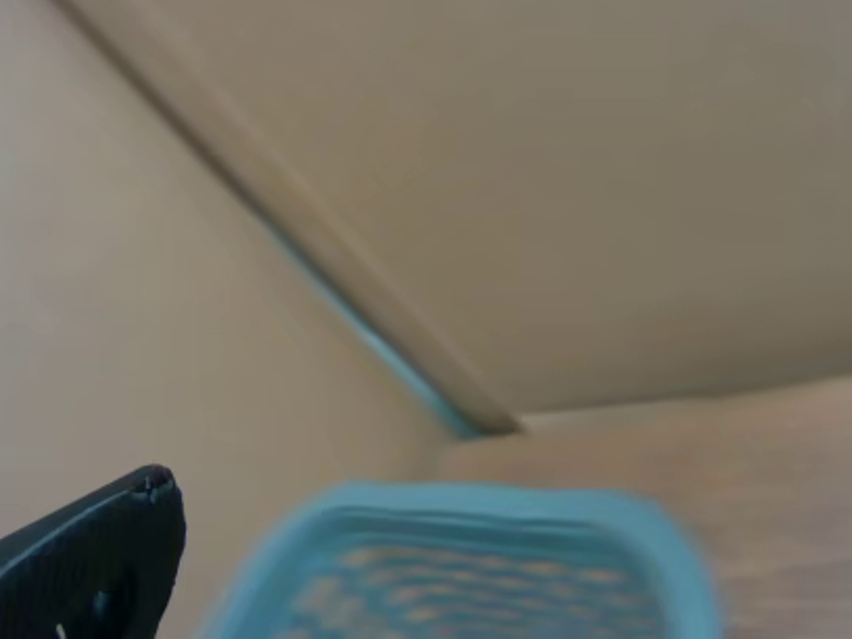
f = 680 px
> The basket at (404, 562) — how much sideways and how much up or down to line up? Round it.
3 inches to the left, 10 inches down
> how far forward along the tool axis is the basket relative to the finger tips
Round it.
8 inches
